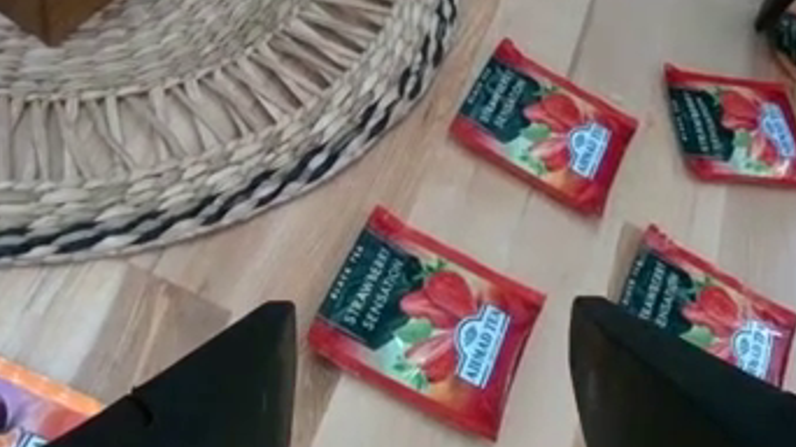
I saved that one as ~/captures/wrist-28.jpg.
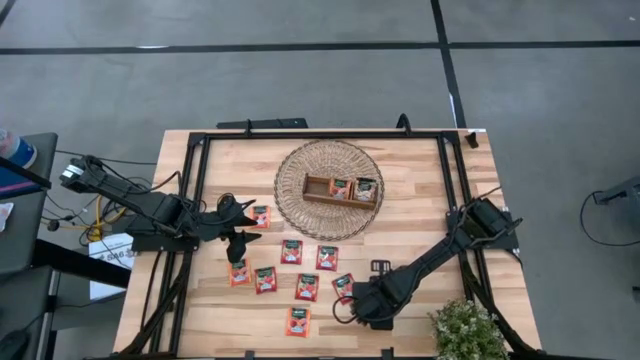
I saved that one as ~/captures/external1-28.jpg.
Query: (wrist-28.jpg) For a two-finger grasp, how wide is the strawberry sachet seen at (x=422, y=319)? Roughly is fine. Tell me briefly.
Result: Edge to edge, the strawberry sachet seen at (x=422, y=319) spans 7 centimeters.
